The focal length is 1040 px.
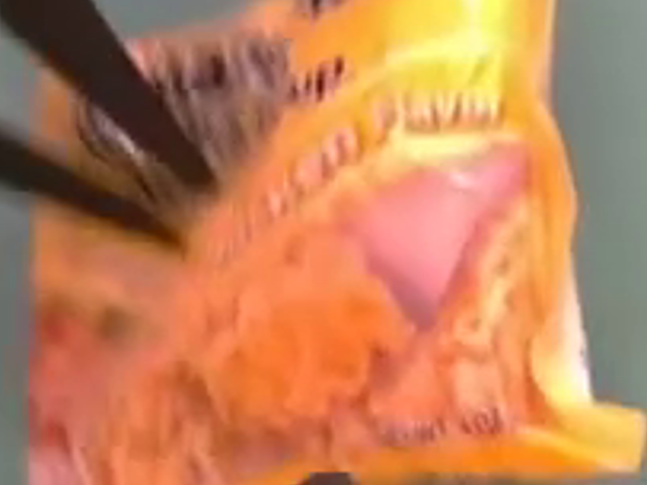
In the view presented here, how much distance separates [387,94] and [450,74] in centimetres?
1.2

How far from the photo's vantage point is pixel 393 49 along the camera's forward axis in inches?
7.41

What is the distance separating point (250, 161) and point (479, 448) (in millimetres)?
71

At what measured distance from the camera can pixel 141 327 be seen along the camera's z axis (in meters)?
0.21

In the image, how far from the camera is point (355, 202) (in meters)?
0.18

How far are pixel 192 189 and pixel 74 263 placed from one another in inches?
1.33

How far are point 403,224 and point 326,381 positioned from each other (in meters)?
0.03

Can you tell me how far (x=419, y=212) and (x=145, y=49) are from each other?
0.425 ft

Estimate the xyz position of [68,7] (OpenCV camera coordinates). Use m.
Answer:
(-0.044, -0.041, 0.201)

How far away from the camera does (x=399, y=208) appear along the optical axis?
0.17 metres

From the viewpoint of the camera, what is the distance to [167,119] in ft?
0.69

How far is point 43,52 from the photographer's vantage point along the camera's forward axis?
0.20 m

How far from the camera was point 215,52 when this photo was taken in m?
0.22

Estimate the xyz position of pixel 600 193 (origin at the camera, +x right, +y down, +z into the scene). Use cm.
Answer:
(5.6, -1.0, 20.7)

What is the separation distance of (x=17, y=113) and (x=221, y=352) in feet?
0.44

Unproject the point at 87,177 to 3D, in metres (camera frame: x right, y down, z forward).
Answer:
(-0.043, -0.012, 0.207)

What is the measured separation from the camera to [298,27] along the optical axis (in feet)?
0.67

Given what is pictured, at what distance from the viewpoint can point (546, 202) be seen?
0.17m
